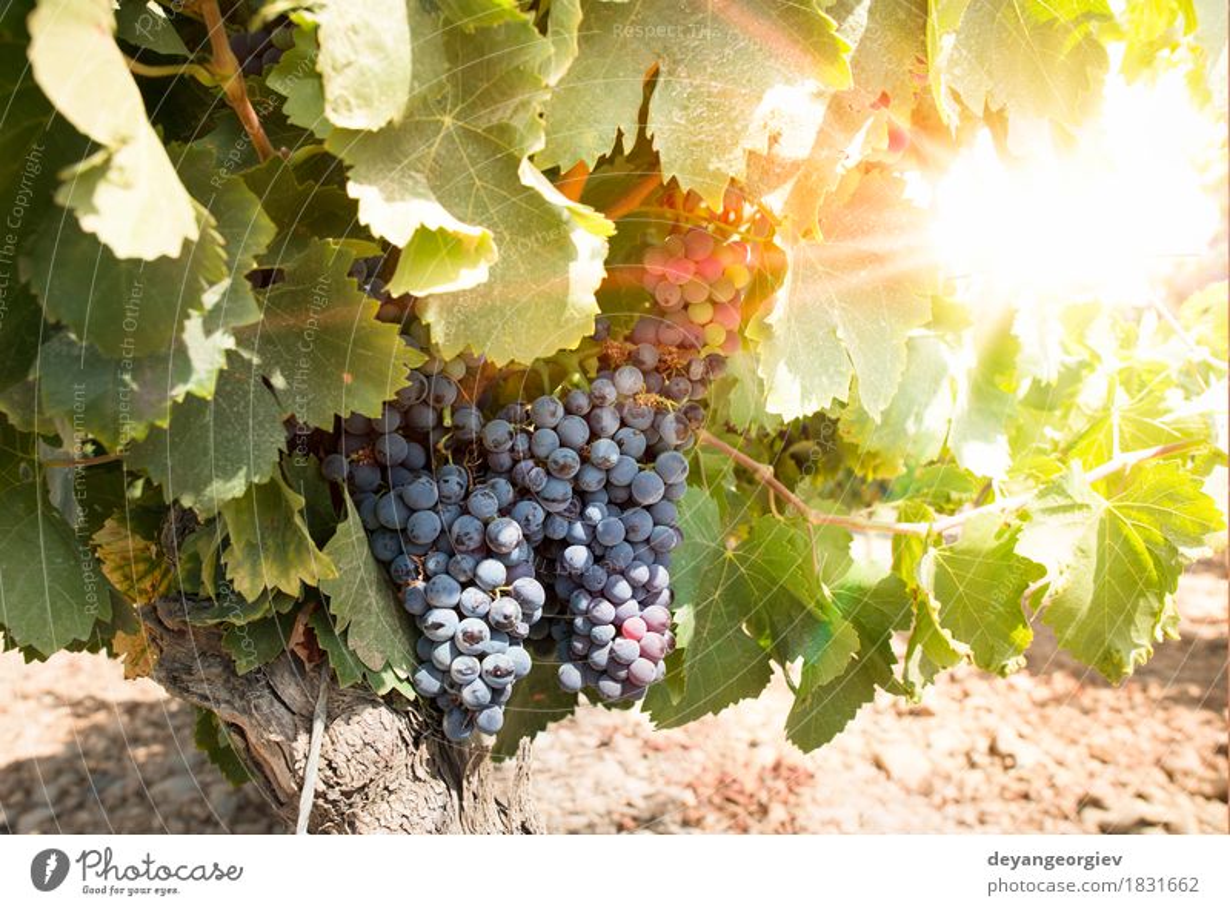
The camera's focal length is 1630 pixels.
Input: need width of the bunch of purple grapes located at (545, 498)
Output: 0.174 meters.
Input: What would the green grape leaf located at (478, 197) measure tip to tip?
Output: 0.127 meters.
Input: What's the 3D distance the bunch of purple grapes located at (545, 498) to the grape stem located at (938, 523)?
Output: 0.217 meters.
